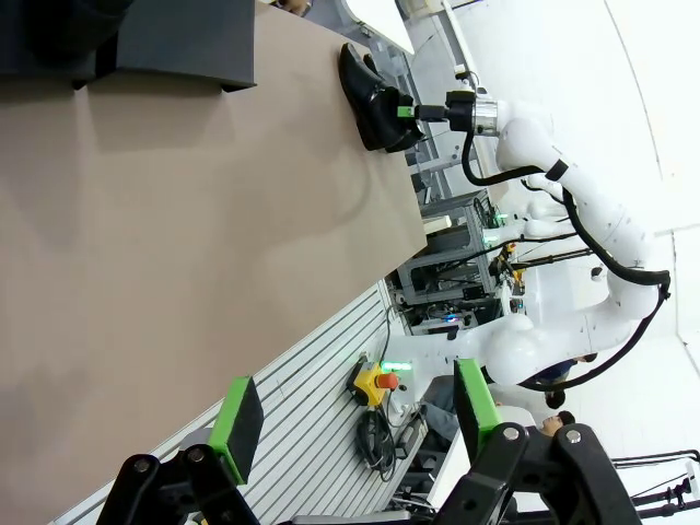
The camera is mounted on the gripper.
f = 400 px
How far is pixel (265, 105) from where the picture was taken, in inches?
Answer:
23.4
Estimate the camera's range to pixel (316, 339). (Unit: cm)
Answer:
83.6
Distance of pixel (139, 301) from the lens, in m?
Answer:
0.366
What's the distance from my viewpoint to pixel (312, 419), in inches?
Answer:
30.5
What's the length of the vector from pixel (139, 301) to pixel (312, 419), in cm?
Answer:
51.1
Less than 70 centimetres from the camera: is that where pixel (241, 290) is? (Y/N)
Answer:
Y
